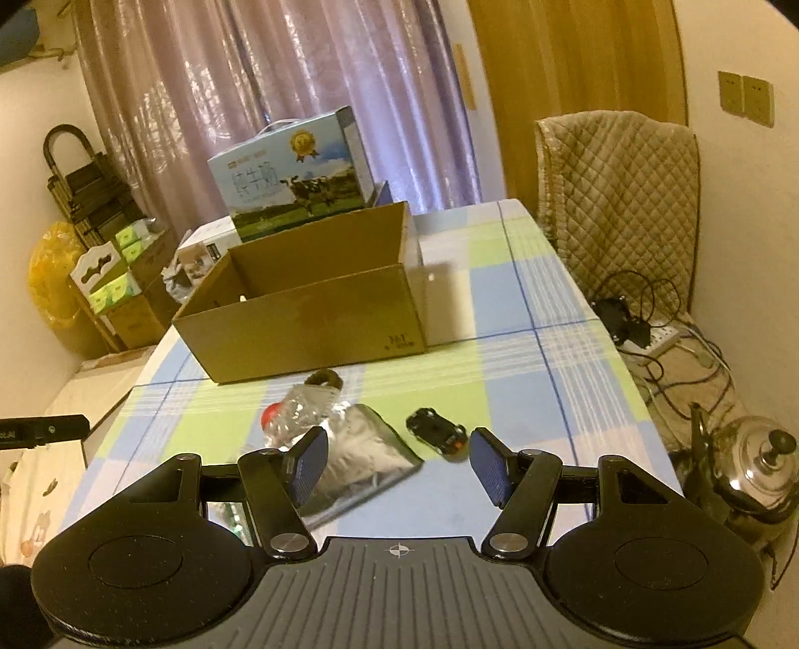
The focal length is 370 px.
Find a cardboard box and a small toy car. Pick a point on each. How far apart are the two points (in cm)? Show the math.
Cardboard box: at (334, 291), depth ≈ 41.4 cm
Small toy car: at (428, 427), depth ≈ 35.8 cm
Difference in the image plane ≈ 17.3 cm
Depth difference = 41.4 - 35.8 = 5.6 cm
Total distance = √(difference in the image plane² + depth difference²) = √(17.3² + 5.6²) = 18.2 cm
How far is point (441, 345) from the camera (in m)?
0.480
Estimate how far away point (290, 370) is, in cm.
50.2
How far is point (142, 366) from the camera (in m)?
1.201
